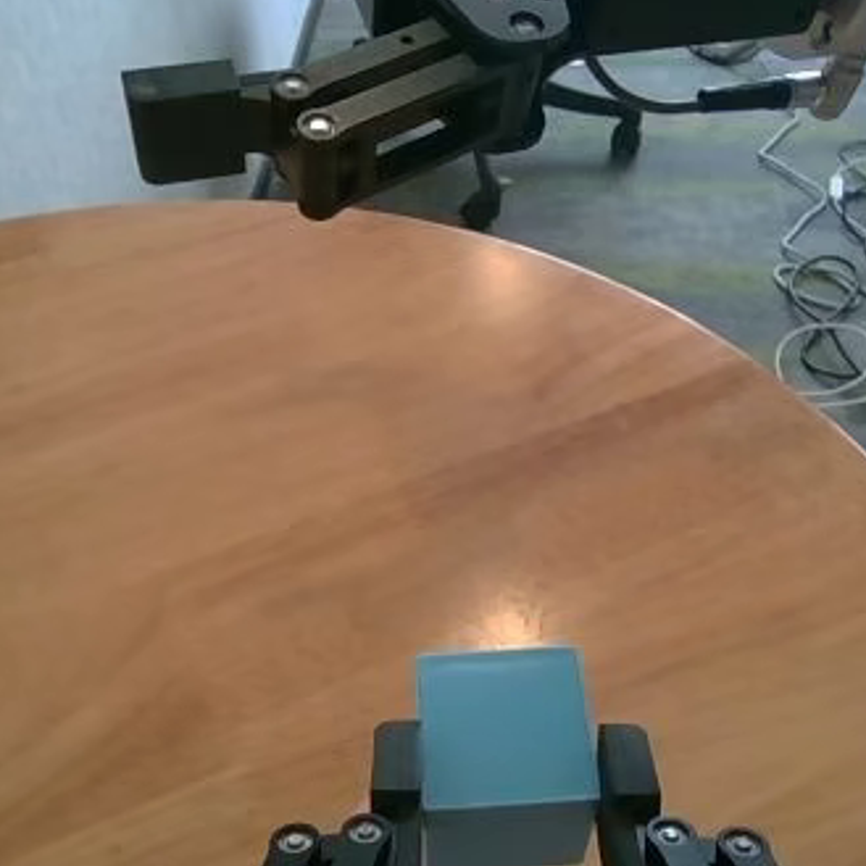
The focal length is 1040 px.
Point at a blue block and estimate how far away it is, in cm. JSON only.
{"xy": [506, 725], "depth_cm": 17.8}
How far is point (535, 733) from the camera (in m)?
0.176
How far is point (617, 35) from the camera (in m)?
0.211
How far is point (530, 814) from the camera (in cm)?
17.1
